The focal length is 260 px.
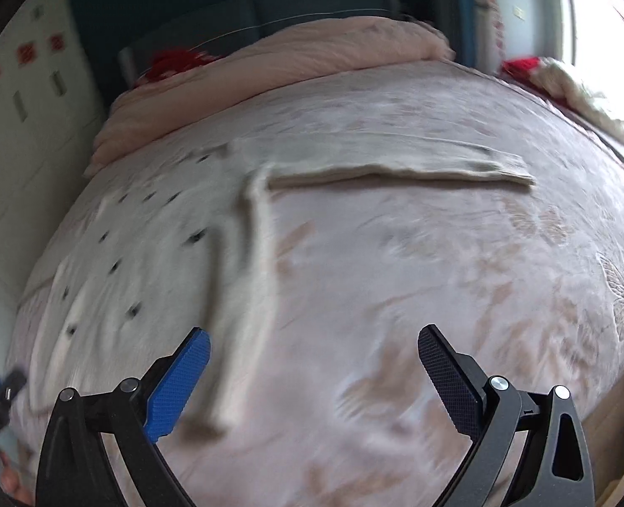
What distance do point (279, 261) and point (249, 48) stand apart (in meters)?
1.169

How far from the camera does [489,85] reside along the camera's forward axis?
0.618 metres

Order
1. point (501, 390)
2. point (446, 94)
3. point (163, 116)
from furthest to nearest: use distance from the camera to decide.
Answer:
point (163, 116) > point (446, 94) > point (501, 390)

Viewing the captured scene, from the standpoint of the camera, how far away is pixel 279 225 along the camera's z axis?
0.278 meters

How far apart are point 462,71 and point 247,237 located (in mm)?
1128

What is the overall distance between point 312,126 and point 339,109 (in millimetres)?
111

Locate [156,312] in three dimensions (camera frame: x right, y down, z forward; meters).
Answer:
(-0.160, 0.060, 0.229)

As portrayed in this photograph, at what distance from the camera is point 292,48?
787mm

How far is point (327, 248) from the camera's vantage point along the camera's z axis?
9.53 inches

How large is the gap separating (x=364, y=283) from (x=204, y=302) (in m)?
0.144

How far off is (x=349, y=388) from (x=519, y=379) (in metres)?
0.126

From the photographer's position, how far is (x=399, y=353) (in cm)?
16.3

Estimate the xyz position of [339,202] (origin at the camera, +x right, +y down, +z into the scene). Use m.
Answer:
(0.030, -0.056, 0.283)

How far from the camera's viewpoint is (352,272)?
0.218m

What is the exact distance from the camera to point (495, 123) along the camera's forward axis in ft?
1.310

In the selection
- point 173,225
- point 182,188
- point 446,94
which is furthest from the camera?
point 446,94

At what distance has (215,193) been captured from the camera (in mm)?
353

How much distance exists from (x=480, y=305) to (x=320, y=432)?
0.149 meters

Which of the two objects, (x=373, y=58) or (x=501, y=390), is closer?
(x=501, y=390)

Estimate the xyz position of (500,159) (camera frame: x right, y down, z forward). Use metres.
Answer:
(0.263, -0.133, 0.276)

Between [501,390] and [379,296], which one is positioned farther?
[379,296]

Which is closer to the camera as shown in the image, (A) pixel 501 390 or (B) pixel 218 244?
(A) pixel 501 390

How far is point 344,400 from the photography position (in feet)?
0.495
